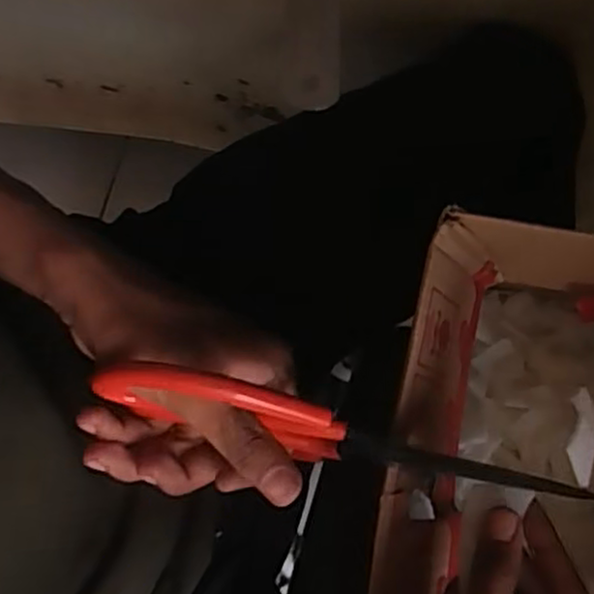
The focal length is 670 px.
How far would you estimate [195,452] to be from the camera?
0.334m

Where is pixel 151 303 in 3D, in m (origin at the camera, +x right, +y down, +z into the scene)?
(-0.058, 0.001, 0.298)

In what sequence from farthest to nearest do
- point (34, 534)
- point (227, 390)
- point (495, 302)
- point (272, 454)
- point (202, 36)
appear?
point (202, 36) > point (495, 302) > point (34, 534) > point (272, 454) > point (227, 390)

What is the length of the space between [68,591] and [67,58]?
0.591 metres

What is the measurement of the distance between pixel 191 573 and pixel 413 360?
233mm

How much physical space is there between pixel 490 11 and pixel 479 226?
0.231m

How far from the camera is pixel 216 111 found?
0.830m

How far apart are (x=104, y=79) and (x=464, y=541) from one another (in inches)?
27.72

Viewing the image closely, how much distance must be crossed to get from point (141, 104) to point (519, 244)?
2.127 feet

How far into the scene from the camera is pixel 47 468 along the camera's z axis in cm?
33.8

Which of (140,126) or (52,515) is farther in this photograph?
(140,126)

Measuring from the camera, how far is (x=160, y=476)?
1.043ft

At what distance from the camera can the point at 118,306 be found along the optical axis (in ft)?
0.968

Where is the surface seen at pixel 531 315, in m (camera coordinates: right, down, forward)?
(0.172, 0.014, 0.477)

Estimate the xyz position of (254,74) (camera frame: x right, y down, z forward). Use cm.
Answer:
(-4.3, -23.7, 71.1)

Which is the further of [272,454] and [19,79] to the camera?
[19,79]

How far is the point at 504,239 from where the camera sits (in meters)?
0.351

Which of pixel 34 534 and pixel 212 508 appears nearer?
pixel 34 534

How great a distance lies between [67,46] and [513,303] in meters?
0.560

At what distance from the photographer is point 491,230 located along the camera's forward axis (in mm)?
348

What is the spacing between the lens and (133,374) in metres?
0.276

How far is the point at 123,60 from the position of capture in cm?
75.6

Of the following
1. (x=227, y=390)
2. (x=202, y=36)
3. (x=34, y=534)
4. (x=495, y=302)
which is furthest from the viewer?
(x=202, y=36)
